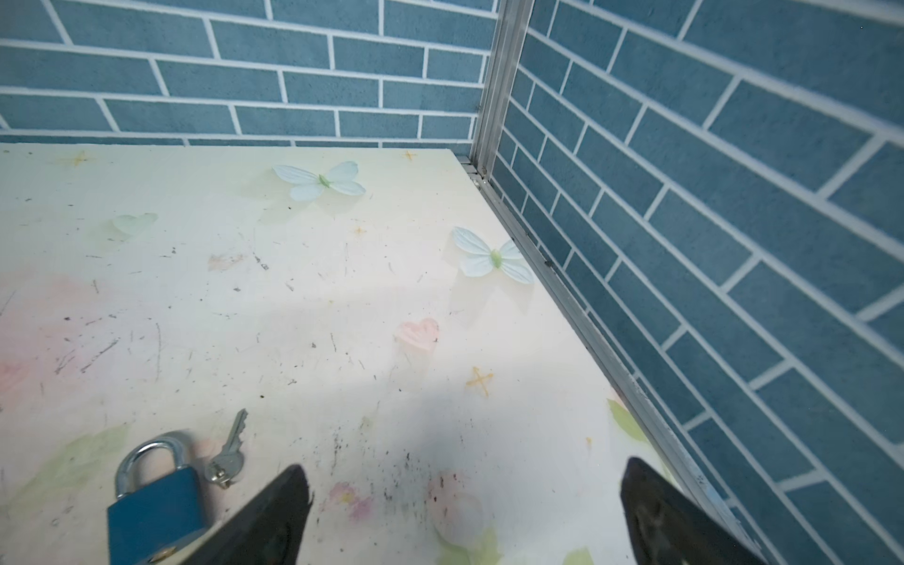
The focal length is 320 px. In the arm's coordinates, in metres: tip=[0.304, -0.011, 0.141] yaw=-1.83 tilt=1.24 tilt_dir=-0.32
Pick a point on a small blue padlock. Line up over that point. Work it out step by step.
Small blue padlock: pixel (155, 516)
Going straight down, the gripper lands at: (420, 552)
Gap right in the image: about -0.143 m
Gap up in the image: about 0.011 m
Image right, in the arm's axes = (cos(yaw), sin(yaw)) = (cos(-1.83), sin(-1.83)) = (-0.256, -0.967)
Image up, in the arm's axes = (-sin(yaw), cos(yaw)) = (0.967, -0.256)
Move = gap right * image right + gap up * image up = -0.143 * (-0.256, -0.967) + 0.011 * (0.967, -0.256) = (0.047, 0.135) m
New position = tip + move = (0.304, -0.011) + (0.047, 0.135) = (0.351, 0.124) m
Distance to move = sqrt(0.047^2 + 0.135^2) = 0.143 m
Already lined up (within 0.02 m)? 0.143 >= 0.02, so no
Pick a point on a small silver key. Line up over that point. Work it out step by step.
Small silver key: pixel (221, 469)
Going straight down, the gripper lands at: (420, 552)
Gap right in the image: about -0.125 m
Gap up in the image: about 0.036 m
Image right, in the arm's axes = (cos(yaw), sin(yaw)) = (cos(-1.83), sin(-1.83)) = (-0.256, -0.967)
Image up, in the arm's axes = (-sin(yaw), cos(yaw)) = (0.967, -0.256)
Move = gap right * image right + gap up * image up = -0.125 * (-0.256, -0.967) + 0.036 * (0.967, -0.256) = (0.067, 0.112) m
New position = tip + move = (0.304, -0.011) + (0.067, 0.112) = (0.371, 0.101) m
Distance to move = sqrt(0.067^2 + 0.112^2) = 0.131 m
Already lined up (within 0.02 m)? 0.131 >= 0.02, so no
